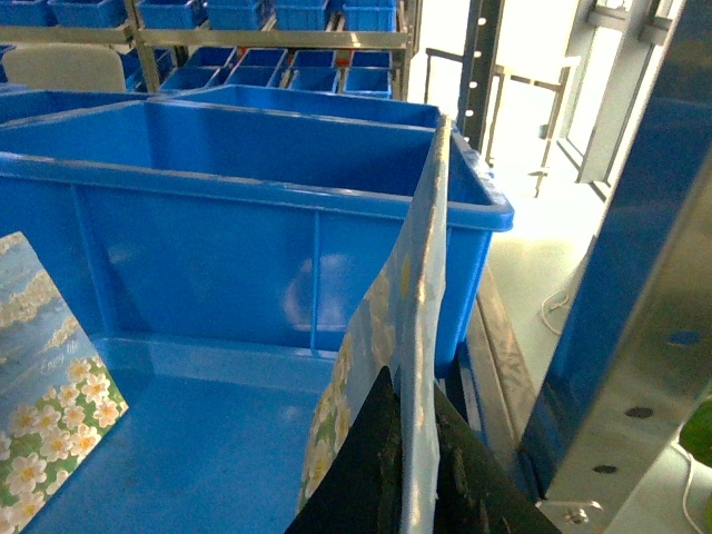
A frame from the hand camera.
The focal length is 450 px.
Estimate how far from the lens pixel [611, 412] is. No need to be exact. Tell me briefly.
About 218 mm.
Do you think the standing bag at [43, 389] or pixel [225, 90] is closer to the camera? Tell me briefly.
The standing bag at [43, 389] is the nearer one.
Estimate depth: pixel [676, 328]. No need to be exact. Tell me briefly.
186 mm from the camera.
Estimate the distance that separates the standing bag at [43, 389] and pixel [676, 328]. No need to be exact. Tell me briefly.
About 357 mm, straight-line.
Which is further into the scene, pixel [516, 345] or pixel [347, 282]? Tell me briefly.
I'd go with pixel [516, 345].
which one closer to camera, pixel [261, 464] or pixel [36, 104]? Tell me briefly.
Pixel [261, 464] is nearer the lens.
